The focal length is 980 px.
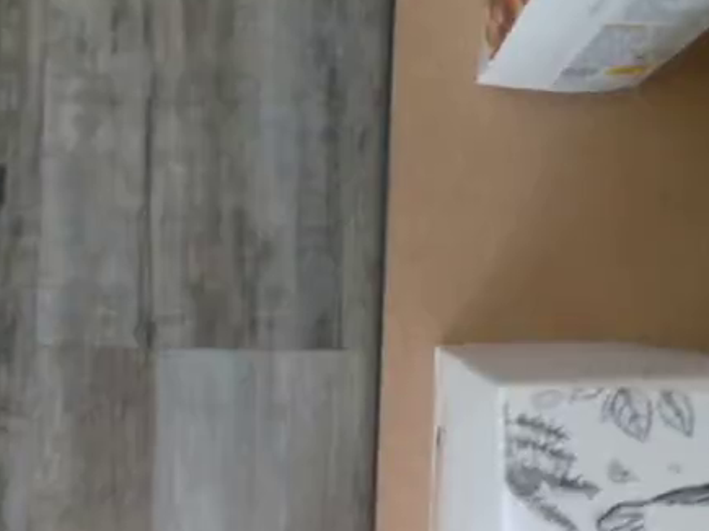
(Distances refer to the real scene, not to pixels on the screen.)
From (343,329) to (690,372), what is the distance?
25.0 cm

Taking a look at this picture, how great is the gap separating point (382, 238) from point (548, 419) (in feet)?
0.868

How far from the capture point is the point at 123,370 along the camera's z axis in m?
0.433

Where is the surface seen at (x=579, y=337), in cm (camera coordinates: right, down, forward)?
(8.2, 2.6, 35.9)

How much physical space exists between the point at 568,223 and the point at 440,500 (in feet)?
0.387

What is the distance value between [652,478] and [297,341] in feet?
0.892

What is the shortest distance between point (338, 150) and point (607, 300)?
143 mm

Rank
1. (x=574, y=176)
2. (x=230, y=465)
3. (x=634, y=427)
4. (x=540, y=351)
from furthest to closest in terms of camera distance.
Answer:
(x=230, y=465) → (x=574, y=176) → (x=540, y=351) → (x=634, y=427)

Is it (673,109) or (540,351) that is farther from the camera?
(673,109)

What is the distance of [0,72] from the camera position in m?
0.441

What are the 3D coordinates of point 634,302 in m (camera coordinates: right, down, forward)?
(0.102, 0.013, 0.360)

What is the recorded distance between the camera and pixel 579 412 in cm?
17.7

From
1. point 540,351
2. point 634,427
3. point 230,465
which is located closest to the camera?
point 634,427

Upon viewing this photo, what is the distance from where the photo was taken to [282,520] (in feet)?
1.410

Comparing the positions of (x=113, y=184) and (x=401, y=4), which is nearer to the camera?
(x=401, y=4)

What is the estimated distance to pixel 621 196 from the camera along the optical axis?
361 mm

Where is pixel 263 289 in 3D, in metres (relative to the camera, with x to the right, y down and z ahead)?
(-0.041, 0.011, 0.436)

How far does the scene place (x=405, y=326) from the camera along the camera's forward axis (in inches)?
14.17

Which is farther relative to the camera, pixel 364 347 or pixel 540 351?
pixel 364 347

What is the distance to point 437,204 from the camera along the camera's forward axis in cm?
36.2

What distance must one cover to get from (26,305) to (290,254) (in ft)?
0.390

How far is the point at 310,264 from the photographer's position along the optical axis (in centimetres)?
43.6

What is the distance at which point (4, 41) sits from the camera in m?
0.441
